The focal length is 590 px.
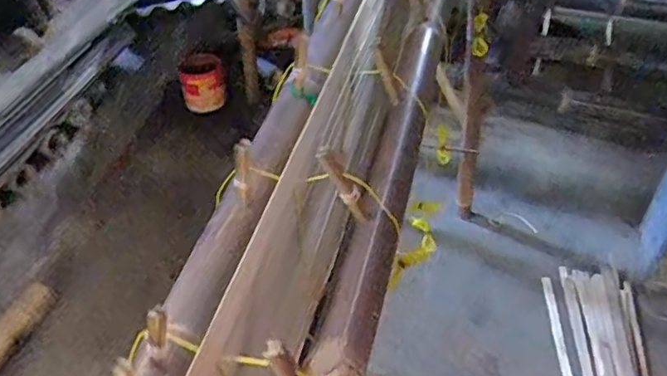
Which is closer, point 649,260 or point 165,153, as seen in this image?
point 649,260

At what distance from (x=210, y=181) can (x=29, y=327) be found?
2.546 ft

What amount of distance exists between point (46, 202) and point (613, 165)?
5.254ft

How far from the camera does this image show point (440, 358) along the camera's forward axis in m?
1.353

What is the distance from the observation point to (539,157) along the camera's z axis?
1813 millimetres

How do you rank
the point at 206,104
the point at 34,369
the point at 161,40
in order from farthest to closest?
1. the point at 206,104
2. the point at 161,40
3. the point at 34,369

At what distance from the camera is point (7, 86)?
4.513ft

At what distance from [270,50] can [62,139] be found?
0.767 metres

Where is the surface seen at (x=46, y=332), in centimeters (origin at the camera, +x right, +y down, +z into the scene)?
(-65.6, 33.0, 136.6)

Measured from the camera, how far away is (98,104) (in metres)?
1.655

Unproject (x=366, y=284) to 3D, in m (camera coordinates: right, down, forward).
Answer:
(0.026, 0.077, 0.471)

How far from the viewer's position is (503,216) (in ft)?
5.366

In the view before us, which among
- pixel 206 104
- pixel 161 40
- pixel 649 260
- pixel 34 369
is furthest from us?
pixel 206 104

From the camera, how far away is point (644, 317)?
4.477 ft

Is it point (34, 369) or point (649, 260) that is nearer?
point (34, 369)

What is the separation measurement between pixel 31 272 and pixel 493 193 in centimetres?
121.1

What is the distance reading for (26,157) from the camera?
4.884 feet

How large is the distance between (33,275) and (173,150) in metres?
0.632

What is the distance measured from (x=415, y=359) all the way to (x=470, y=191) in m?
0.511

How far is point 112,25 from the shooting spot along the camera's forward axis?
1624 mm

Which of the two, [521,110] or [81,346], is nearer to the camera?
[81,346]

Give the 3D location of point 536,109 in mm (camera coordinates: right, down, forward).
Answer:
(634, -244, 1835)

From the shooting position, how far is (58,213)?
1599 millimetres
